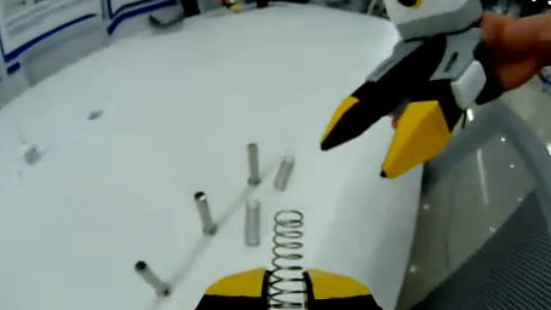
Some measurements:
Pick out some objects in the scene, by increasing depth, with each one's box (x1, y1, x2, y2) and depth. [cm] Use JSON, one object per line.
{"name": "metal bolt", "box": [134, 260, 171, 297], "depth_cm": 19.2}
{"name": "metal bolt", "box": [194, 191, 217, 235], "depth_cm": 25.2}
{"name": "metal bolt", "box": [247, 143, 260, 185], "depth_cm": 28.5}

